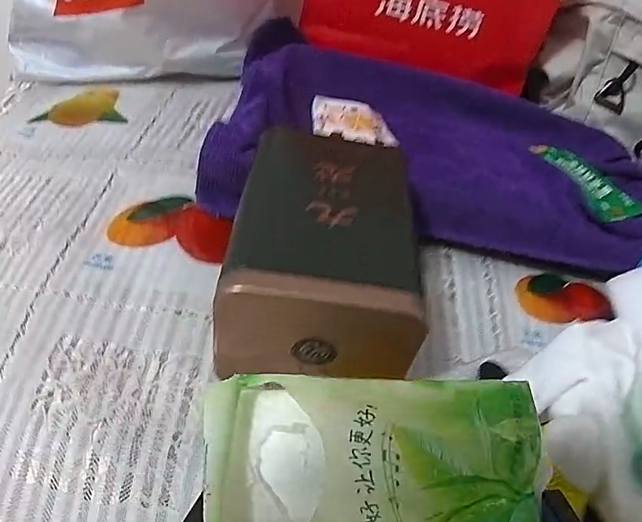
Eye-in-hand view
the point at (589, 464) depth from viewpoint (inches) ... 6
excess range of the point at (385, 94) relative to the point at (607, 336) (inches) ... 9
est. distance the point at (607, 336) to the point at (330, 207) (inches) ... 6
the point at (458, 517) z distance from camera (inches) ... 3
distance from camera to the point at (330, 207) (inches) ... 8
